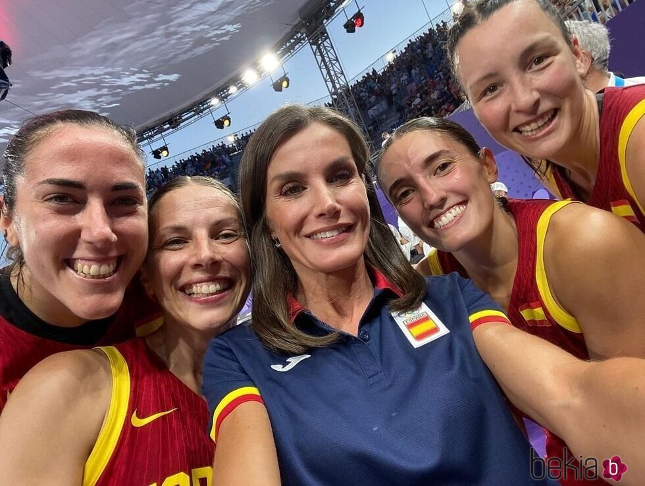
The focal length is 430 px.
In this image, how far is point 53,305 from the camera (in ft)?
5.33

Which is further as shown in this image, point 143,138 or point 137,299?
point 143,138

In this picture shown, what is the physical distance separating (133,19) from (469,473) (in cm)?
1165

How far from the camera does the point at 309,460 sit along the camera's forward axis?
1.12m

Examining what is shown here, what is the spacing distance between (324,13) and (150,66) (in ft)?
16.4

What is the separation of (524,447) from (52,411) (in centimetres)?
133

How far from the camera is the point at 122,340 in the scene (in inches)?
70.2

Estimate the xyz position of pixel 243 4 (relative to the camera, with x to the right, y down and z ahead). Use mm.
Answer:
(-1916, -5796, 10562)

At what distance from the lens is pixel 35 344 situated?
1.58 metres

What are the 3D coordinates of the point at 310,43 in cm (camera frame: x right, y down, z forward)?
(-33, -541, 1177)

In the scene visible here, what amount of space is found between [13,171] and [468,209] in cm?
172

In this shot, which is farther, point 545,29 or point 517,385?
point 545,29

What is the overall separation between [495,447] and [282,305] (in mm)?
791

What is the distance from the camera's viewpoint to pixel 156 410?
1.43 metres

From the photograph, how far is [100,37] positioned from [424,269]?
11147 millimetres

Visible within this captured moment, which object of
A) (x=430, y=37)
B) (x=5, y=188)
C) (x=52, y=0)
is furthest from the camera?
(x=430, y=37)

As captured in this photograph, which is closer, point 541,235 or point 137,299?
point 541,235

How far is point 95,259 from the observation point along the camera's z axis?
58.6 inches

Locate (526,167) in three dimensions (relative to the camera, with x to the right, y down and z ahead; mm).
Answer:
(2688, -991, 5703)

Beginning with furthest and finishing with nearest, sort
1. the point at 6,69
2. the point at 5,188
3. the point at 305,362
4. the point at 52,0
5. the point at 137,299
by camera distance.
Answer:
the point at 6,69, the point at 52,0, the point at 137,299, the point at 5,188, the point at 305,362

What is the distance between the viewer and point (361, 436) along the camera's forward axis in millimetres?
1120

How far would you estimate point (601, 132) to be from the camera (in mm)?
1700

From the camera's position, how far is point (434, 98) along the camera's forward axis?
1291 cm
